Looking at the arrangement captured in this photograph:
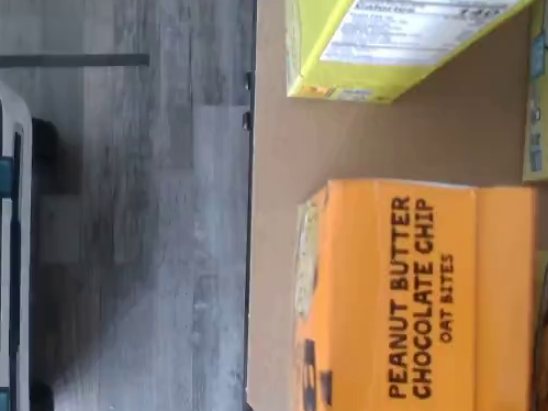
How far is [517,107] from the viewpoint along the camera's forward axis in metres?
0.312

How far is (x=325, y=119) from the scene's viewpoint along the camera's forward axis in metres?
0.308

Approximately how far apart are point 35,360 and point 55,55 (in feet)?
1.542

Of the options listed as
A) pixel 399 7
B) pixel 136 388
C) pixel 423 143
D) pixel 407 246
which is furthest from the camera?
pixel 136 388

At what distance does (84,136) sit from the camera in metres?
1.019

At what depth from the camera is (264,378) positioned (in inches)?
11.89

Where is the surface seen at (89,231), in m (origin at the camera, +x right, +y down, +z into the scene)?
(-0.284, 0.040, 1.012)

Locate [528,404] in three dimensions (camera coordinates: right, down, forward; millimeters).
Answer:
(60, 47, 160)

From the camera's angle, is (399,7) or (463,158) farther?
(463,158)

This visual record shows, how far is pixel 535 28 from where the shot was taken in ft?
1.002

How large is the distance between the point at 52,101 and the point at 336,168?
0.818 metres

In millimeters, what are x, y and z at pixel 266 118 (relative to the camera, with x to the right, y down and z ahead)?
(-4, -41, 307)

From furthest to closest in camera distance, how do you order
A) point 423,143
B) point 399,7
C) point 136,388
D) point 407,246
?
1. point 136,388
2. point 423,143
3. point 399,7
4. point 407,246

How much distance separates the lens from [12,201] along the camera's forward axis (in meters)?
0.713

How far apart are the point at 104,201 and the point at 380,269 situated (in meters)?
0.904

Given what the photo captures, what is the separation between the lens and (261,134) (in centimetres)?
30.7

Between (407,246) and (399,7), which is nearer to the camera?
(407,246)

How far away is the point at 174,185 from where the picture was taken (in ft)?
3.339

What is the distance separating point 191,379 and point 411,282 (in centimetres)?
89.4

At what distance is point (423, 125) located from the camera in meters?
0.310

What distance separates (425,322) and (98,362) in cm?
92.2

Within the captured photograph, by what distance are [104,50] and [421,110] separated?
0.814 m

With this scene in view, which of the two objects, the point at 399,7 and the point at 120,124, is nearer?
the point at 399,7
